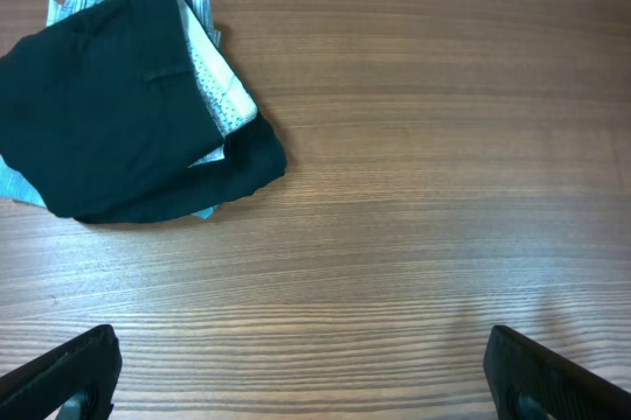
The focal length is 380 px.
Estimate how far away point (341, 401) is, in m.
0.416
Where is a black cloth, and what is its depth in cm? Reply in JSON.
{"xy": [88, 106], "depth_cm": 36.0}
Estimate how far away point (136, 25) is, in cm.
39.6
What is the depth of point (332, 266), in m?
0.452
